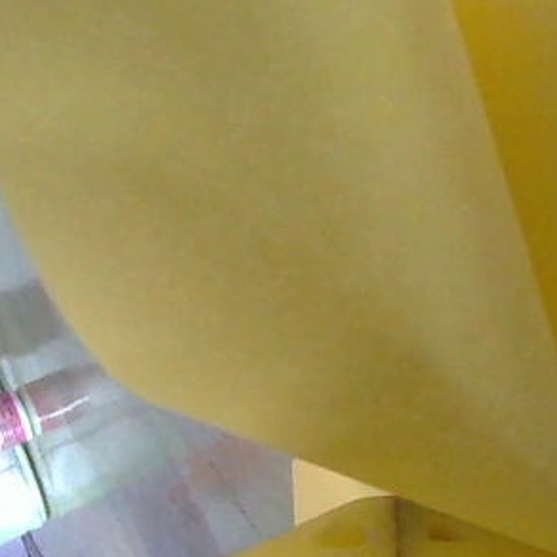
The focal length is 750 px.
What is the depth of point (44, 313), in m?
0.27
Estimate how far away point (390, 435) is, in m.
0.07
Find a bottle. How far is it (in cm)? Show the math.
Pixel: (0, 422)
Opposite edges: (2, 393), (22, 443)
Size in pixels = sqrt((22 - 2)^2 + (443 - 393)^2) = 54 px
Actual size ≈ 2.8 cm
Distance from the camera = focal length * actual size / size in pixels = 750 * 2.8 / 54 = 38.9 cm
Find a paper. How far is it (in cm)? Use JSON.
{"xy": [229, 121], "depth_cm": 6.6}
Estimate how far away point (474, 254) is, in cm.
6.2
